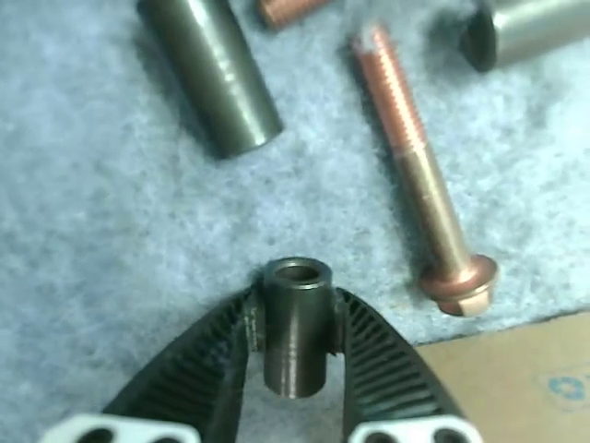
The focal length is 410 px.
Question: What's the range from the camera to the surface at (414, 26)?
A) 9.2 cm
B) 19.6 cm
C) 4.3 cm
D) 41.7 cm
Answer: A) 9.2 cm

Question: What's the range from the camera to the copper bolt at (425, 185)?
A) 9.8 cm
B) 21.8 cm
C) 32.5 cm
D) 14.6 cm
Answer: A) 9.8 cm

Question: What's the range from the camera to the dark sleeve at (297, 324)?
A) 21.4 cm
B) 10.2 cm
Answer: B) 10.2 cm

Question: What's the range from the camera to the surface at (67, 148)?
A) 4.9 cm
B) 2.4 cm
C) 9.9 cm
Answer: C) 9.9 cm

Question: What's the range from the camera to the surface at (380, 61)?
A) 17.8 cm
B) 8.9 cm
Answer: B) 8.9 cm

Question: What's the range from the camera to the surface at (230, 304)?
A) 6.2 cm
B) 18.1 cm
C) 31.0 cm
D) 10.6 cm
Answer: D) 10.6 cm

